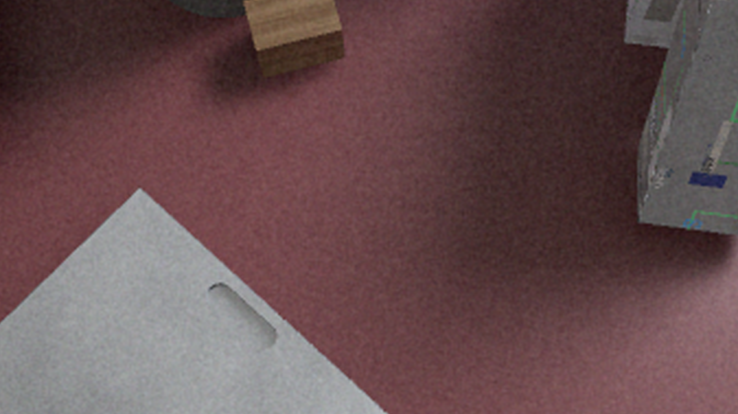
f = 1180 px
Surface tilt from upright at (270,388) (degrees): 90
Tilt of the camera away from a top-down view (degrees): 18
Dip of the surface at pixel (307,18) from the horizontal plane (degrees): 0
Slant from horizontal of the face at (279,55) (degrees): 89
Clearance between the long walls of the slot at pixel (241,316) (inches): 0.4
